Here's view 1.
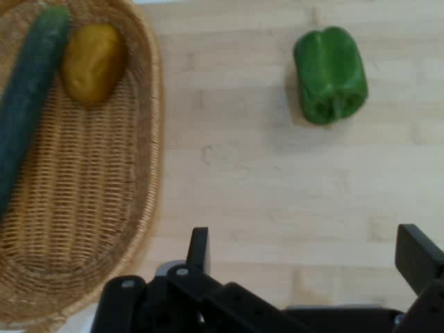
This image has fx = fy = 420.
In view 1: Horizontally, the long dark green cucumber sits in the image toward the left.
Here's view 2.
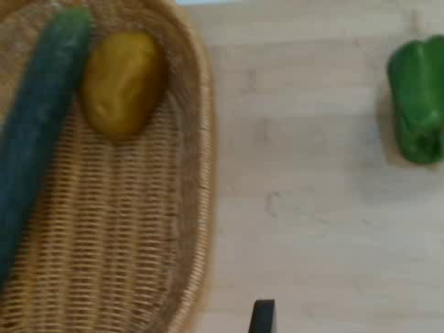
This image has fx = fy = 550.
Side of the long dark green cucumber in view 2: left.
